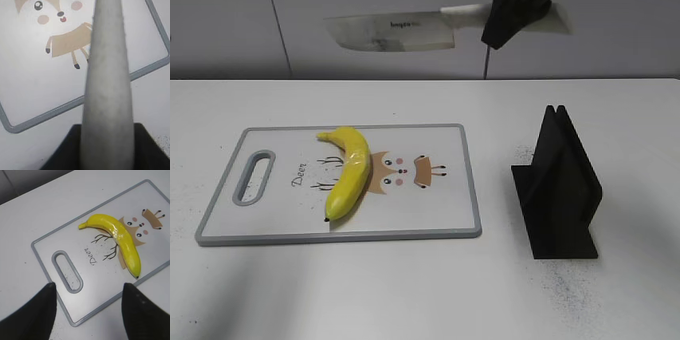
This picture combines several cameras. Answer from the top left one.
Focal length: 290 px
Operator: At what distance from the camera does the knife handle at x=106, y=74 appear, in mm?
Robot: 99 millimetres
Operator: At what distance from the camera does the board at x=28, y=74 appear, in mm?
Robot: 350 millimetres
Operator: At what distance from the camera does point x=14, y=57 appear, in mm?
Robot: 350 millimetres
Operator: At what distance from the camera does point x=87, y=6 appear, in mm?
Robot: 352 millimetres
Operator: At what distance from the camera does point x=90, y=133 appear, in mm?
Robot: 94 millimetres
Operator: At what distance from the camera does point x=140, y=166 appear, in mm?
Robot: 87 millimetres
